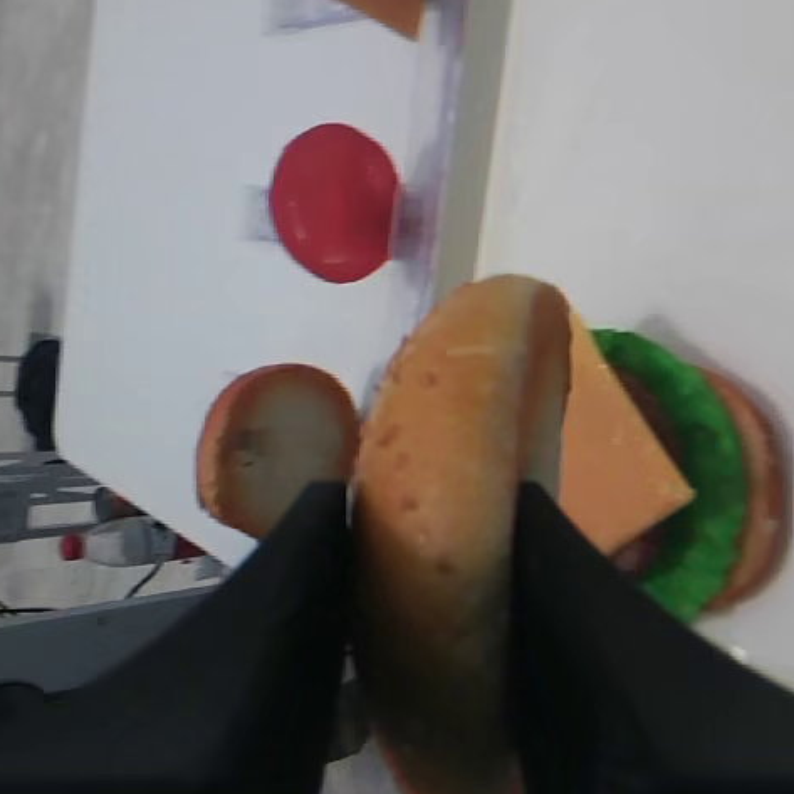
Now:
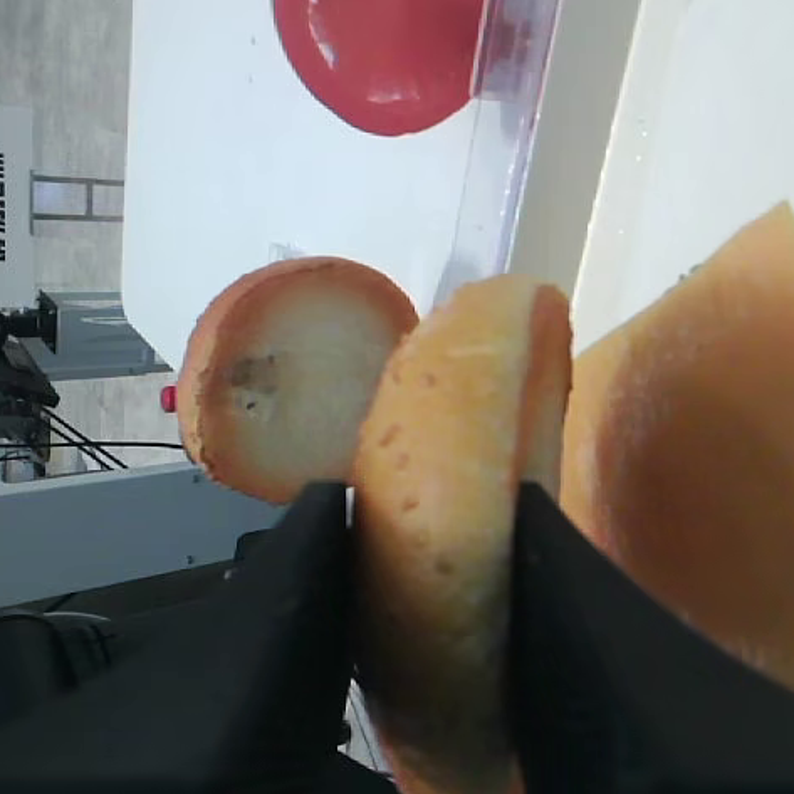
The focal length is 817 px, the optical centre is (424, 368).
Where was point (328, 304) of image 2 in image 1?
[297, 394]
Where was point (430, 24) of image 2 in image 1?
[361, 218]
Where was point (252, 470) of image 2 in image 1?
[249, 511]
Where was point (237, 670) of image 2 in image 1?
on the gripper
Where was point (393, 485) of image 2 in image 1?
moved
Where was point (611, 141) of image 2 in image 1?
hidden
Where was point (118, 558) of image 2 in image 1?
hidden
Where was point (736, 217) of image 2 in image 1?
hidden
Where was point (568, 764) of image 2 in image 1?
on the gripper
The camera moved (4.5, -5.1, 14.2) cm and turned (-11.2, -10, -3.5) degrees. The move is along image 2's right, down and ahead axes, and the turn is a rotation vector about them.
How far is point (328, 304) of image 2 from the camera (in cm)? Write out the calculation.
Same point in image 1: (297, 394)
Lens distortion: small
With the camera's turn undone = (297, 394) rotated by (11.2, 10, 3.5) degrees = (444, 230)
Shift in x = 444 − 328 = 116 px
Pixels from centre = 444 − 424 = 20 px
Depth = (focal length × move right − pixels from centre × move ahead) / shift = (817 × 4.5 − 20 × 14.2) / 116 = (3676.5 − 284) / 116 = 3392.5 / 116 = 29.2 cm
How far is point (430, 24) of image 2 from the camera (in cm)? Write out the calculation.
Same point in image 1: (361, 218)
Lens distortion: small
With the camera's turn undone = (361, 218) rotated by (11.2, 10, 3.5) degrees = (520, 44)
Shift in x = 520 − 430 = 90 px
Pixels from centre = 520 − 424 = 96 px
Depth = (focal length × move right − pixels from centre × move ahead) / shift = (817 × 4.5 − 96 × 14.2) / 90 = (3676.5 − 1363.2) / 90 = 2313.3 / 90 = 25.7 cm
